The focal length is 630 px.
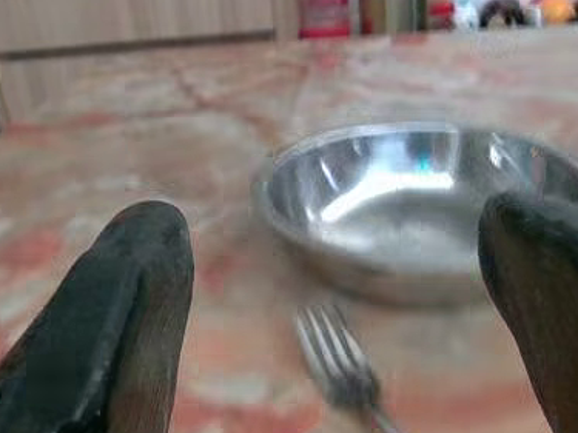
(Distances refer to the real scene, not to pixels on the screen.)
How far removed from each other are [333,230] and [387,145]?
0.235 feet

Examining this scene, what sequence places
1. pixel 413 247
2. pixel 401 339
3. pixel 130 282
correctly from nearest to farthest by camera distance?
pixel 130 282, pixel 401 339, pixel 413 247

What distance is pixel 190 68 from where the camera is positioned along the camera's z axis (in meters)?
0.790

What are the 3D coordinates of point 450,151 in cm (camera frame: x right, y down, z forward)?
(9.5, -3.8, 36.9)

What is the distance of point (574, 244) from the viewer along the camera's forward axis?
7.8 cm

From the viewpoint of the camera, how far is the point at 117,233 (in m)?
0.086

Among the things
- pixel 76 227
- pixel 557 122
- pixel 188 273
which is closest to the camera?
pixel 188 273

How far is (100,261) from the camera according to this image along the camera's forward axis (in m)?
0.077

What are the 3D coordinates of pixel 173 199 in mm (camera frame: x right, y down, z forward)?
(-80, -12, 430)

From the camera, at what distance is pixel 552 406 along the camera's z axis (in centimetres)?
8.7

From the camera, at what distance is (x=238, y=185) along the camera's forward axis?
44.0 cm

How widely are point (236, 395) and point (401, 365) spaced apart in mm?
67

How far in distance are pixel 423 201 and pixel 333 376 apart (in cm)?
13.9

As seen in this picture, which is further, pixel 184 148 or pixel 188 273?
pixel 184 148

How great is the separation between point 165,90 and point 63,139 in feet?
0.558

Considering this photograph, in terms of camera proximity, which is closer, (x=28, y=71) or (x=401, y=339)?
(x=401, y=339)

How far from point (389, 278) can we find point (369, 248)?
4.4cm

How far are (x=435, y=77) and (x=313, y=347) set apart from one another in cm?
46.5

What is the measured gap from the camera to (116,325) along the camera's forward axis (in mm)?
65

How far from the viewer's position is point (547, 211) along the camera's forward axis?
0.289 ft

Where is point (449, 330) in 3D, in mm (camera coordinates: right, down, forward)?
(69, 49, 276)

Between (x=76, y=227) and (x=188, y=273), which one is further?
(x=76, y=227)

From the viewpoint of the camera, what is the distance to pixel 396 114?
0.559m
